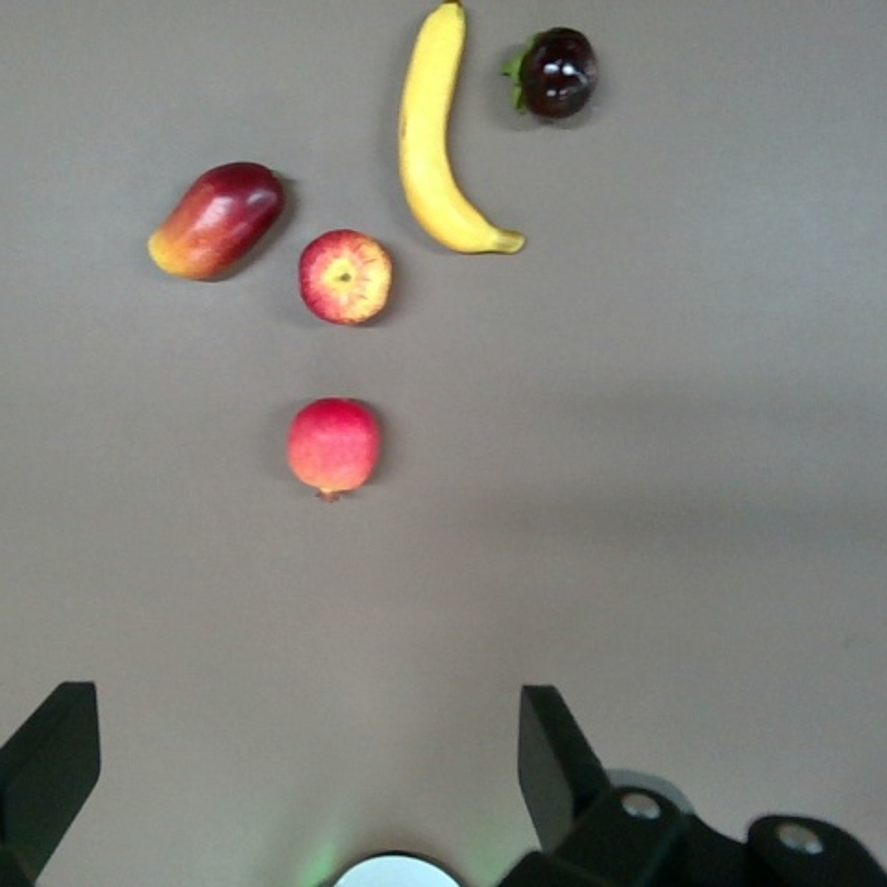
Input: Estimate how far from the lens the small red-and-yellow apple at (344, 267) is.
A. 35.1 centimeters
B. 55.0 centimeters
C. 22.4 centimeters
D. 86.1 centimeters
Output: B
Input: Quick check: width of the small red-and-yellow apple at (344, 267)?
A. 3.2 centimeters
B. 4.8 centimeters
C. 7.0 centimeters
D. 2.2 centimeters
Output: C
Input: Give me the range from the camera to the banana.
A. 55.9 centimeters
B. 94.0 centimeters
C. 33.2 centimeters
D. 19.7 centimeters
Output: A
